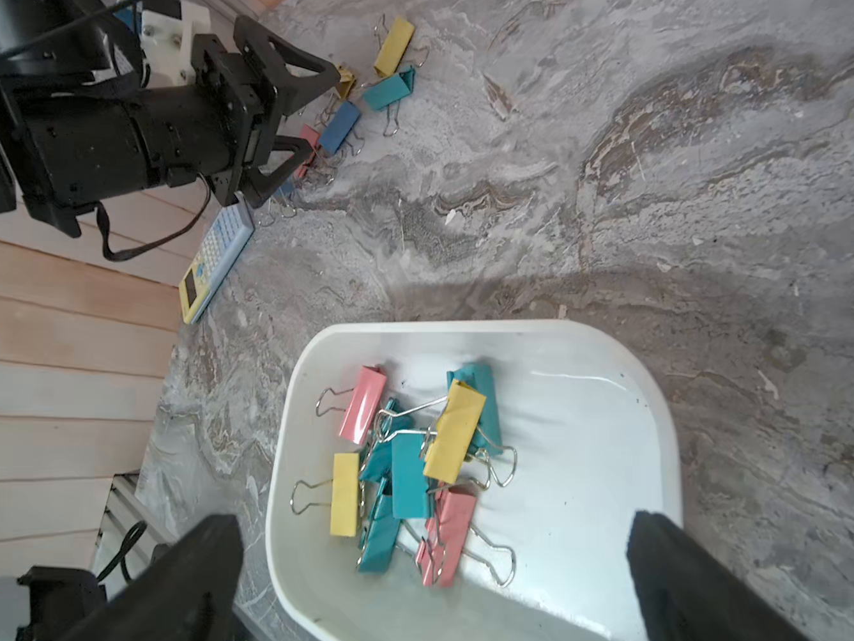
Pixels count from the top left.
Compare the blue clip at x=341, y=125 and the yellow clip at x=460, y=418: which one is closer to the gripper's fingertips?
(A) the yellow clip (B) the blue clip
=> A
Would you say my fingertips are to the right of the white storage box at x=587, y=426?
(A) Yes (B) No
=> B
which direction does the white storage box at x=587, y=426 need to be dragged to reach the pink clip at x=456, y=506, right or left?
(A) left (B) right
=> A
